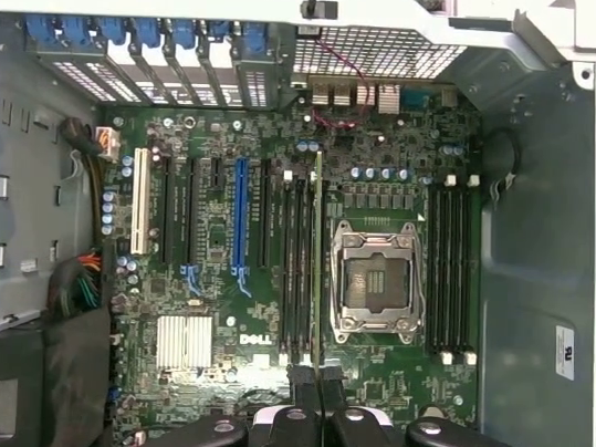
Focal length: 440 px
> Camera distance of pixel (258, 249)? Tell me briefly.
Estimated at 36.4 centimetres.
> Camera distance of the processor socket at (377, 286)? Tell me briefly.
Estimated at 36.7 centimetres.
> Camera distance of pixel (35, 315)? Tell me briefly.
Estimated at 27.2 centimetres.
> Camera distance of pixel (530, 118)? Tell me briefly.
Estimated at 30.5 centimetres.
